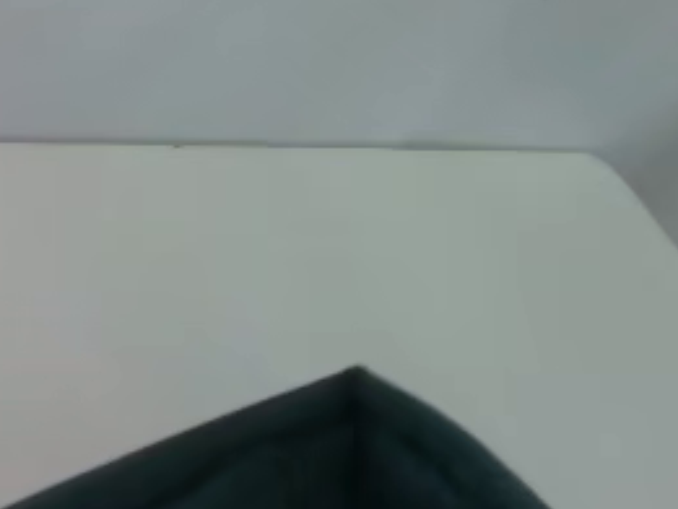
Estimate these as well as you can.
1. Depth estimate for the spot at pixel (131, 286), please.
52.7 centimetres or so.
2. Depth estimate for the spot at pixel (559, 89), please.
76.9 centimetres or so.
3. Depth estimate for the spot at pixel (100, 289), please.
51.6 centimetres or so.
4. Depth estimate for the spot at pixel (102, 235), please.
53.9 centimetres or so.
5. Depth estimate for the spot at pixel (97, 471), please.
42.3 centimetres or so.
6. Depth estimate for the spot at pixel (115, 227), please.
54.5 centimetres or so.
